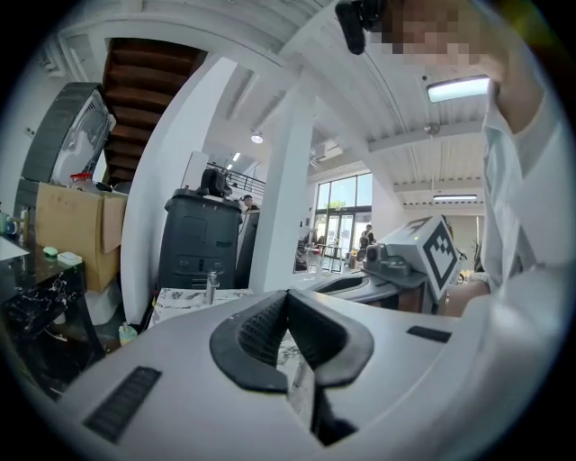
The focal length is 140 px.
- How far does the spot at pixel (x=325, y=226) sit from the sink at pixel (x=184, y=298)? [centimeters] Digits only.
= 659.2
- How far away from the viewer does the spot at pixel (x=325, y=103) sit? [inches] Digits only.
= 46.8
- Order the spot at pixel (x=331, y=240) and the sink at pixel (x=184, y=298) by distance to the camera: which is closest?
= sink at pixel (x=184, y=298)
